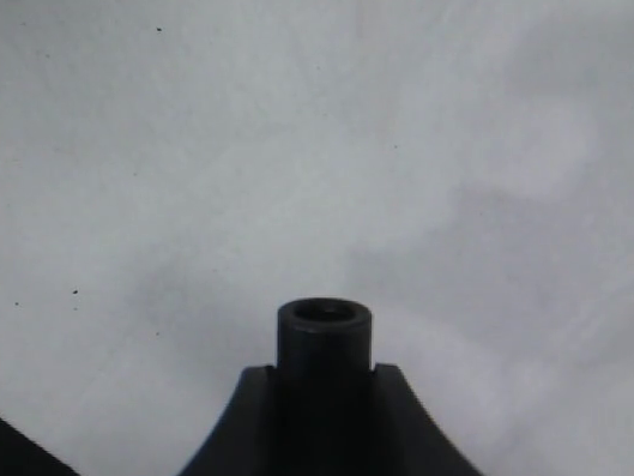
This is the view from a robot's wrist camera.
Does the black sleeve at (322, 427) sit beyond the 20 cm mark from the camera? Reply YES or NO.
NO.
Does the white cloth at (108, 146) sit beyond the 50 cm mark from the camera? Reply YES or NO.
NO.
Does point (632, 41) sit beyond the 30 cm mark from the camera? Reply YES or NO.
NO.
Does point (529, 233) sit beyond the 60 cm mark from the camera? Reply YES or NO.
NO.
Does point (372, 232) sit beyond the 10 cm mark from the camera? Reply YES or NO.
YES.
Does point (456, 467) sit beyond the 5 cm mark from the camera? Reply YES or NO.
YES.
